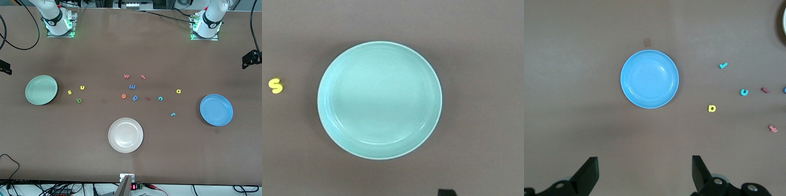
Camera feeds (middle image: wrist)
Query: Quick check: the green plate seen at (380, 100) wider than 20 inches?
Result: no
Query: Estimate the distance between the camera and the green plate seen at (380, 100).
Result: approx. 22.0 inches
